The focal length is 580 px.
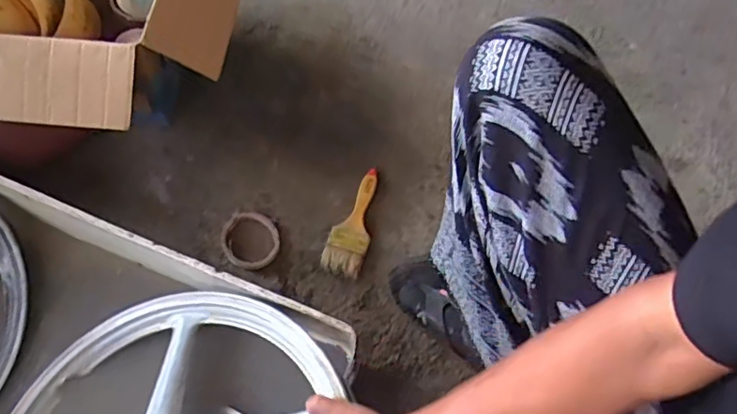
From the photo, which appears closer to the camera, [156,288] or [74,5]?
[156,288]

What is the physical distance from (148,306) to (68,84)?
1.050ft

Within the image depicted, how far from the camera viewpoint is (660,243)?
0.45 metres

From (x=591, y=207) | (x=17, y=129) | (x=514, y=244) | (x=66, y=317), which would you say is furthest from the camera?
(x=17, y=129)

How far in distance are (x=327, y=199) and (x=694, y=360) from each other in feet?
2.02

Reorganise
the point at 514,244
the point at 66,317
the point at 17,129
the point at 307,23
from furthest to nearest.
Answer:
the point at 307,23, the point at 17,129, the point at 66,317, the point at 514,244

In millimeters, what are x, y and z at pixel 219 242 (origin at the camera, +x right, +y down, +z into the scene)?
(-223, 53, 863)

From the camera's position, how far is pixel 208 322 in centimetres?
71.2

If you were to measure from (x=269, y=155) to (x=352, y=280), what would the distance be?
236 mm

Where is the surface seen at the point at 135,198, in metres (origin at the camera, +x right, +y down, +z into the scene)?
(-0.347, -0.012, 0.862)

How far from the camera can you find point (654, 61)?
1.11 m

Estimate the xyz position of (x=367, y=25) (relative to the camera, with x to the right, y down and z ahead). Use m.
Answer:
(-0.003, -0.329, 1.078)

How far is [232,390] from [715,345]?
1.803 feet

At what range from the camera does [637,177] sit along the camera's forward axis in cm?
44.4

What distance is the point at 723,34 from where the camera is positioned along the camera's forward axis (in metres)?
1.11

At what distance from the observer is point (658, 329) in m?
0.38

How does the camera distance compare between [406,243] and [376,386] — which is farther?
[406,243]

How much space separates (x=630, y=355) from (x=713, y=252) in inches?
3.36

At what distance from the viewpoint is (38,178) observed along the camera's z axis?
808 mm

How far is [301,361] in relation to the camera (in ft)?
2.16

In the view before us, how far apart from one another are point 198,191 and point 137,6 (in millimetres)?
328

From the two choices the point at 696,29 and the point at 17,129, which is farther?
the point at 696,29

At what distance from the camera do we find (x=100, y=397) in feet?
2.28
